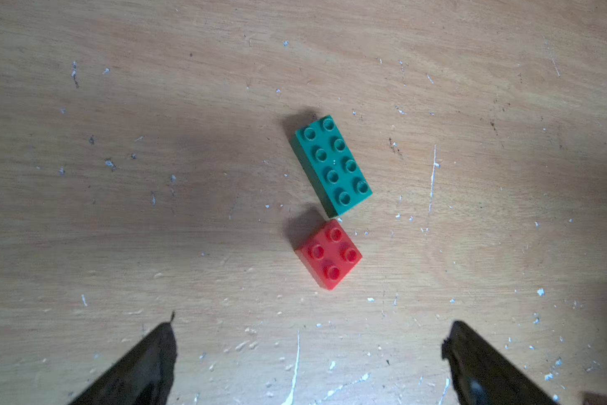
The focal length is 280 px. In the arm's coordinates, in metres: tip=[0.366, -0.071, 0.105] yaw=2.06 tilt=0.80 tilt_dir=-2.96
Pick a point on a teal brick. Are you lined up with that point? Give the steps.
Teal brick: pixel (319, 145)
Spot straight below the gripper: (259, 299)
Offset right in the image ≈ 0.037 m
Offset up in the image ≈ 0.098 m
Image right, in the arm's axes = (cos(yaw), sin(yaw)) = (cos(2.06), sin(2.06)) = (-0.470, 0.883)
Image up, in the arm's axes = (-sin(yaw), cos(yaw)) = (-0.883, -0.470)
Move = offset right * image right + offset up * image up = 0.037 * (-0.470, 0.883) + 0.098 * (-0.883, -0.470) = (-0.104, -0.013) m
New position = tip + move = (0.366, -0.071) + (-0.104, -0.013) = (0.262, -0.084) m
Distance to move = sqrt((-0.104)^2 + (-0.013)^2) = 0.105 m
Lined up (within 0.02 m)? 0.105 >= 0.02, so no
